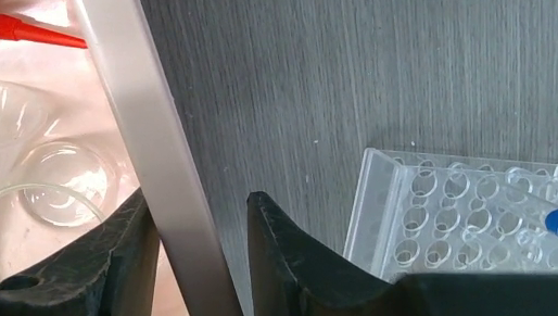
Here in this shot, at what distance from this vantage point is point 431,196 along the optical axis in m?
0.26

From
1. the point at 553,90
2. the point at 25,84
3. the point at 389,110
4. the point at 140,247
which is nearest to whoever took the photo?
the point at 140,247

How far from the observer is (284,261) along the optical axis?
8.9 centimetres

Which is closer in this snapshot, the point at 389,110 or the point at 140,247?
the point at 140,247

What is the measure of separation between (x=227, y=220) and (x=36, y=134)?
11.2 cm

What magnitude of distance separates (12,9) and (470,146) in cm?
25.7

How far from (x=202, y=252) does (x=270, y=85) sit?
0.15m

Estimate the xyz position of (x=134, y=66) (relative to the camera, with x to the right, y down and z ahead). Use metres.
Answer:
(-0.030, -0.019, 0.093)

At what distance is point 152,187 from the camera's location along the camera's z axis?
0.10 m

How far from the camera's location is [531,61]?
0.935 feet

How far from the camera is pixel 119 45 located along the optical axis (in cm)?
9.1

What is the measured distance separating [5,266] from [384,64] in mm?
230

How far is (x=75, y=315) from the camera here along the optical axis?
53mm

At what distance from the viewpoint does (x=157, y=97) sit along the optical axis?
96 mm

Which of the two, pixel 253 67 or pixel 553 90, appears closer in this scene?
pixel 253 67

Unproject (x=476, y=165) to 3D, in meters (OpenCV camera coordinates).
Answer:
(0.111, 0.004, 0.286)

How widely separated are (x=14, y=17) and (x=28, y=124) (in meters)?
0.05

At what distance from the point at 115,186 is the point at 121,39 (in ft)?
0.53

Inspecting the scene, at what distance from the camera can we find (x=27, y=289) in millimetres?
66

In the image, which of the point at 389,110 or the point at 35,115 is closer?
the point at 35,115

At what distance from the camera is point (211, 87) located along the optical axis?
239mm

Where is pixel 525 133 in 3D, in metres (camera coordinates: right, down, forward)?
(0.144, -0.015, 0.299)

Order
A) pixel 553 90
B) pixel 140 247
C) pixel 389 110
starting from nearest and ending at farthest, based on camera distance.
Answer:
pixel 140 247 → pixel 389 110 → pixel 553 90
